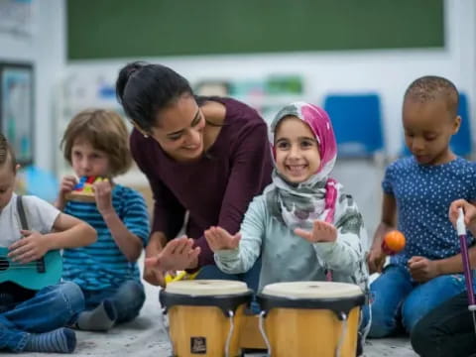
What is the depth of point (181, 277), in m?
3.36
